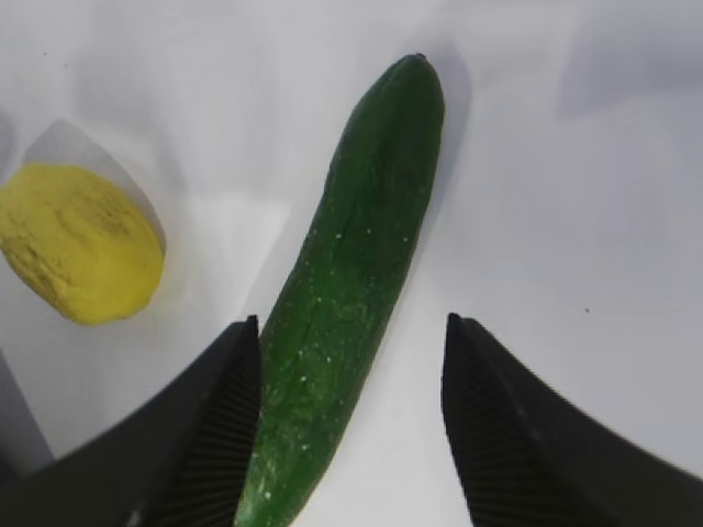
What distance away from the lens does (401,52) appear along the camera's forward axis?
0.21m

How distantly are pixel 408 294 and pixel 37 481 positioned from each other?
0.15m

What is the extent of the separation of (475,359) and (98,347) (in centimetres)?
18.6

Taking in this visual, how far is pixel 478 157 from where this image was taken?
20.0 centimetres

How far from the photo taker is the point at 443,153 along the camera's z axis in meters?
0.20

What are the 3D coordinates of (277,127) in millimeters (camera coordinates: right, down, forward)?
(-31, -47, 217)

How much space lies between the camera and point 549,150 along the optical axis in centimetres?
19.6

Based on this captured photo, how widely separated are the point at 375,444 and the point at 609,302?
0.10 m

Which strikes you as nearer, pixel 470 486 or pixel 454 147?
pixel 470 486

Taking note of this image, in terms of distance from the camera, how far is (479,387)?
0.09 meters

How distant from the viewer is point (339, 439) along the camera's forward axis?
0.18 m

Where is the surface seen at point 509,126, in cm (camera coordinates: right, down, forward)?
(5.7, -4.3, 19.9)

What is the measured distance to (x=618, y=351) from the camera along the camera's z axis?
18.7 cm

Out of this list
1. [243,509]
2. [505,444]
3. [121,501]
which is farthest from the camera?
[243,509]

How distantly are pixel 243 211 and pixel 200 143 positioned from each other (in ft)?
0.11

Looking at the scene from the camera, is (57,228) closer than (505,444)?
No

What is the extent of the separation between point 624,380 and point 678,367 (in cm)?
1.8

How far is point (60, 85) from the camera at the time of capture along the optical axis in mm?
239

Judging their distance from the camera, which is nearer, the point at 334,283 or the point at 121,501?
the point at 121,501

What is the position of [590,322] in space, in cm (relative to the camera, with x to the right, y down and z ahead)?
(8.2, 2.7, 18.9)

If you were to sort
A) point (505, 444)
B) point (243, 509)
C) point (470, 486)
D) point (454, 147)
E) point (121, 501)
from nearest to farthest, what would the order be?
1. point (121, 501)
2. point (505, 444)
3. point (470, 486)
4. point (243, 509)
5. point (454, 147)

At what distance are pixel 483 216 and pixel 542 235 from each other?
21 millimetres

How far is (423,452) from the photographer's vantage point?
0.20 m
